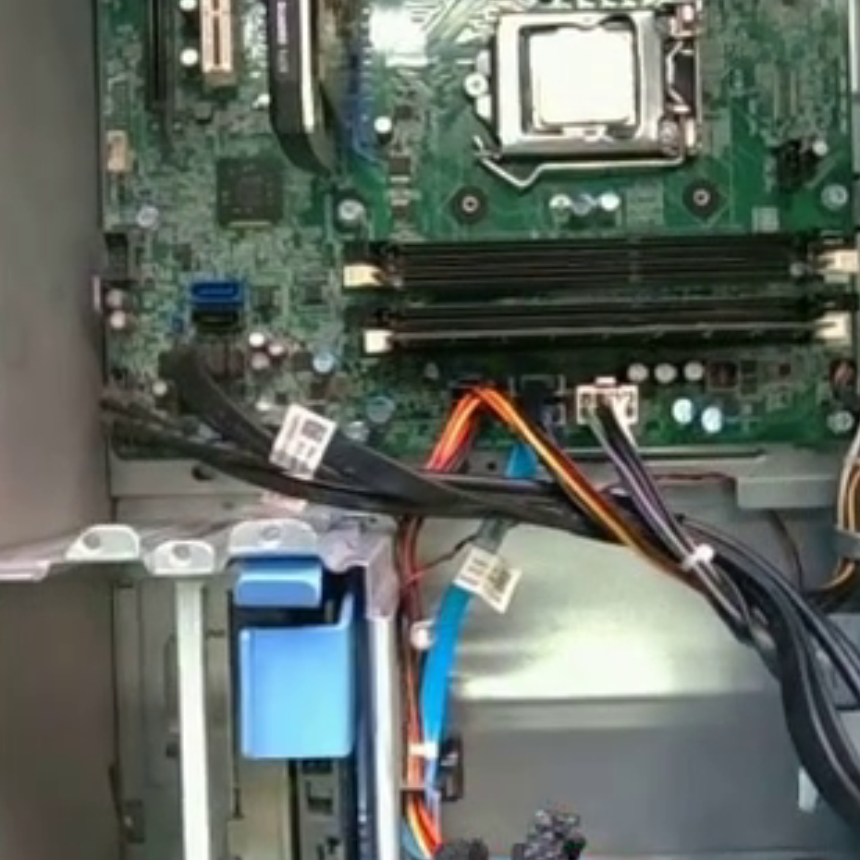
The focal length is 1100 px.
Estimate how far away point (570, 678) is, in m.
0.377
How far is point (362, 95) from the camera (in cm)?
35.4
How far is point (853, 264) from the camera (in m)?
0.337
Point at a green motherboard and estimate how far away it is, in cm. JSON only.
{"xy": [475, 56], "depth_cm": 35.7}
